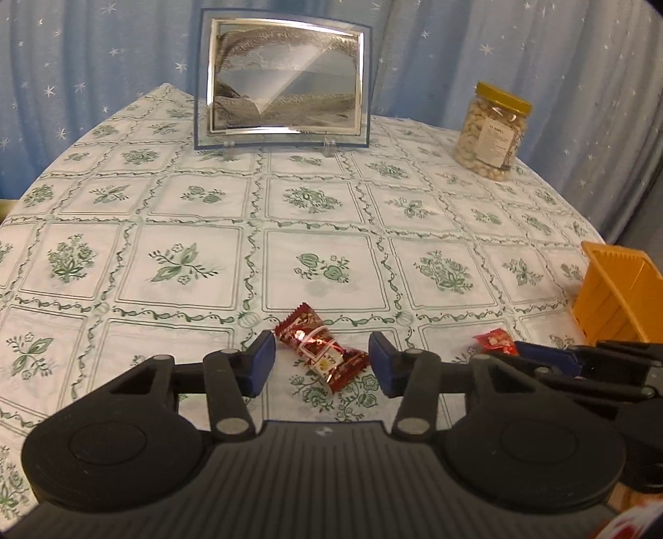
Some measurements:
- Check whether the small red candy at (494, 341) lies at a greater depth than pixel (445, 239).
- no
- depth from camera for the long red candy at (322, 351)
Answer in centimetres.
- 15.9 cm
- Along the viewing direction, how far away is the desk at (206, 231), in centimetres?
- 22.6 cm
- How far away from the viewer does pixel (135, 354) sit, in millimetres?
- 147 mm
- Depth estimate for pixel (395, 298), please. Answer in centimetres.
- 21.0 cm
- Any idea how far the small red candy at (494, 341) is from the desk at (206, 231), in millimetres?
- 219 mm
